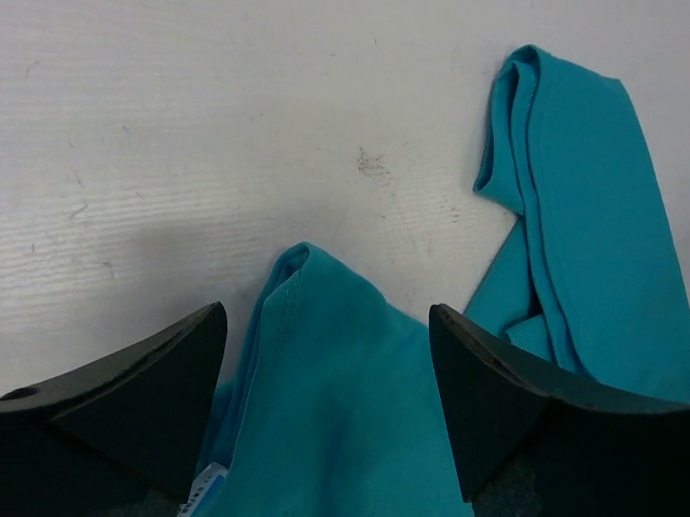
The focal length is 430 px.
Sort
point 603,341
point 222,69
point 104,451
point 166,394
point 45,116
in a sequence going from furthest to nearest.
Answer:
point 603,341 → point 222,69 → point 45,116 → point 166,394 → point 104,451

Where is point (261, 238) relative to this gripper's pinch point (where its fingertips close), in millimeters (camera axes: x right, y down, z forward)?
(-33, -29, 50)

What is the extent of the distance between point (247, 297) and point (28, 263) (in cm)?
8.7

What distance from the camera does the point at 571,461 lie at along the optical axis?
58 mm

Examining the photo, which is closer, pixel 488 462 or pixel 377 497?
pixel 488 462

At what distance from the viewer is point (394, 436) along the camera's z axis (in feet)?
0.669

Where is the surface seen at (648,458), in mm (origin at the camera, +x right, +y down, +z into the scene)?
(35, 22, 48)

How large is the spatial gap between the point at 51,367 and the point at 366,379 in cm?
13.3

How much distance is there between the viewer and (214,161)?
0.191 metres

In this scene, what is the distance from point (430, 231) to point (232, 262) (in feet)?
0.358

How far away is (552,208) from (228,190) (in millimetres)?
190

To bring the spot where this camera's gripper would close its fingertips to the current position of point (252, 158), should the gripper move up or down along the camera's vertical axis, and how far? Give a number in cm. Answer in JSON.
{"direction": "up", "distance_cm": 6.6}

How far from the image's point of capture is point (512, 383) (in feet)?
0.258

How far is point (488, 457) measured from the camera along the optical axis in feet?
0.296

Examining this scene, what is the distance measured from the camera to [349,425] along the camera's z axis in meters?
0.197

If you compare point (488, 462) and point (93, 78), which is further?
point (93, 78)

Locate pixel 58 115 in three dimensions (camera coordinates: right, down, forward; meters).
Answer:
(-0.113, -0.059, 0.167)

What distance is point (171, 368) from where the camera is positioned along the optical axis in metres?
0.103

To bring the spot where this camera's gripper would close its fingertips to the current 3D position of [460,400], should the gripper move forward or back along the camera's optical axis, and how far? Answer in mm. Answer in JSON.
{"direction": "back", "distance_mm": 39}

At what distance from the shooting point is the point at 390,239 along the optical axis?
0.226 metres

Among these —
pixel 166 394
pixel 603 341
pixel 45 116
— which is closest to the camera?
pixel 166 394

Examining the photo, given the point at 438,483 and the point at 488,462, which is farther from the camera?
the point at 438,483

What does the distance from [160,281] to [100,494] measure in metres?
0.119

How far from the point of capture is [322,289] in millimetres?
184

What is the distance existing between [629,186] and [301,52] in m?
0.229

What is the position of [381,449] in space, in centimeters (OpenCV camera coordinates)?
(1.8, 8.8, 20.0)

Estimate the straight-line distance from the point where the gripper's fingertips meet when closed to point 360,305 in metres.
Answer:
0.052
